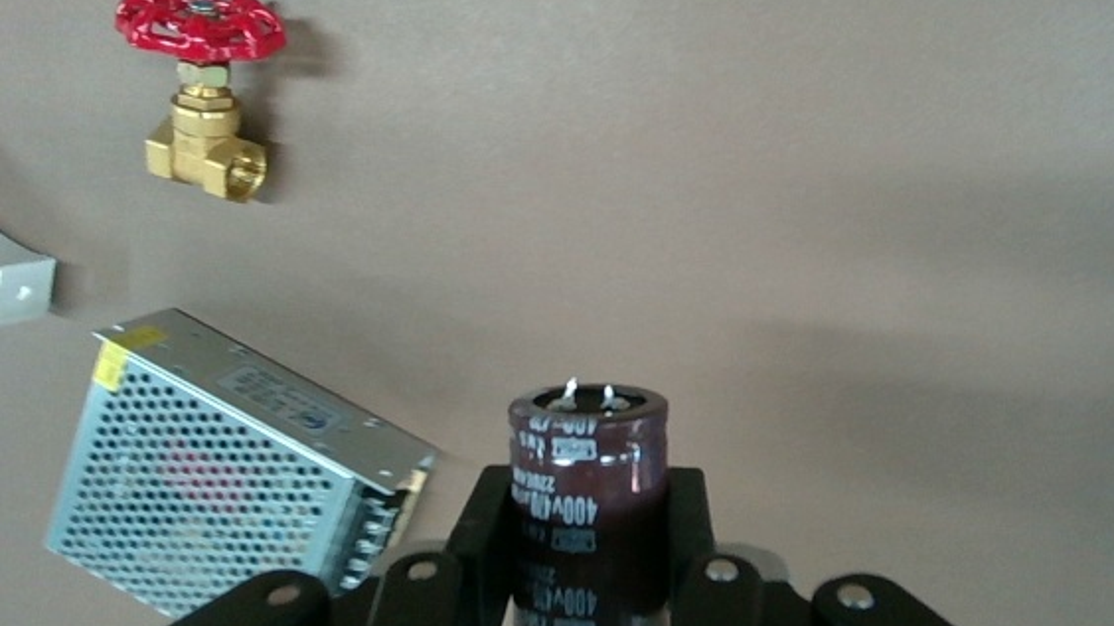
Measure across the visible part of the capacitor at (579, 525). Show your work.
Actual size ≈ 2.6 cm
Edge pixels: (518, 525), (666, 525)
Size in the image = 666 - 518 = 148 px
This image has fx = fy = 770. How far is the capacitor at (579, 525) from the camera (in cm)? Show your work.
Depth = focal length · actual size / size in the image = 770 · 2.6 / 148 = 13.5 cm
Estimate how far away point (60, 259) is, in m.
0.326
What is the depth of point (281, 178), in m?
0.302
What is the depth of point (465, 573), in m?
0.122
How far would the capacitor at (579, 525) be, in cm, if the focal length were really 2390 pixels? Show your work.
Depth = focal length · actual size / size in the image = 2390 · 2.6 / 148 = 42.0 cm
